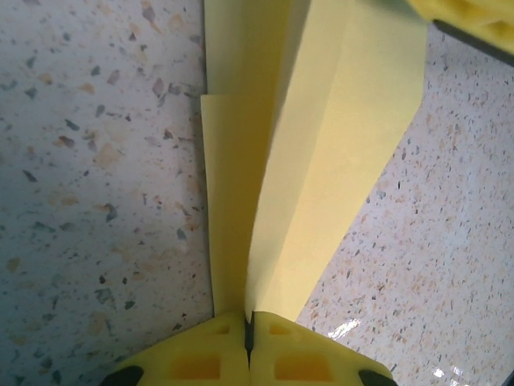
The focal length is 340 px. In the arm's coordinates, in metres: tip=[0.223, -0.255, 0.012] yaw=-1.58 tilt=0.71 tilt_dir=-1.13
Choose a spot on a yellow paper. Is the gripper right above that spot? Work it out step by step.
Yellow paper: pixel (316, 171)
Going straight down, the gripper lands at: (242, 324)
Offset right in the picture ≈ 0.026 m
Offset up in the picture ≈ 0.041 m
Picture right, in the arm's axes = (cos(yaw), sin(yaw)) = (cos(-1.58), sin(-1.58)) = (-0.009, -1.000)
Picture up, in the arm's axes = (-sin(yaw), cos(yaw)) = (1.000, -0.009)
Move = offset right × picture right + offset up × picture up = 0.026 × (-0.009, -1.000) + 0.041 × (1.000, -0.009) = (0.041, -0.026) m
Target = tip + move = (0.223, -0.255) + (0.041, -0.026) = (0.264, -0.281) m
Length of the move = √(0.041² + (-0.026)²) = 0.049 m
Lined up (within 0.02 m)? 0.049 ≥ 0.02, so no
